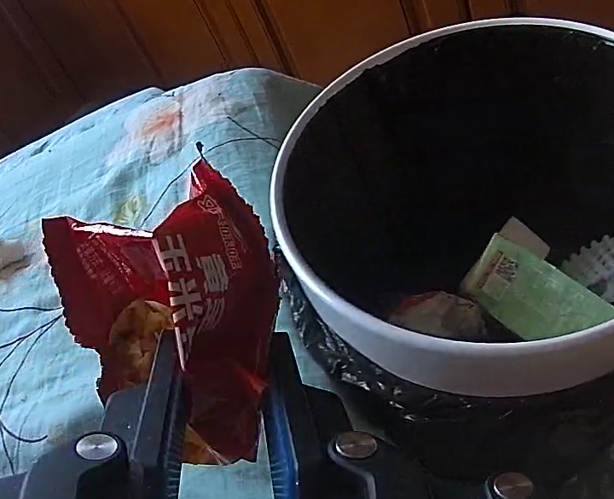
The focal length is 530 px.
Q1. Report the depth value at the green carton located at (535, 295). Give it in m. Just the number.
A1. 0.219

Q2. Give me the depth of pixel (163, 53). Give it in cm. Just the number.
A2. 114.3

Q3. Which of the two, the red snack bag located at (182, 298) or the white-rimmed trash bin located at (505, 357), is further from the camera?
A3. white-rimmed trash bin

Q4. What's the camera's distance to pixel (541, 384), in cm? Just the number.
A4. 15.4

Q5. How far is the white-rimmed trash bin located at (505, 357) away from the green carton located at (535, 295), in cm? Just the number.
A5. 8.5

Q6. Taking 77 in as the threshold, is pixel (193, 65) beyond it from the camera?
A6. Nope.

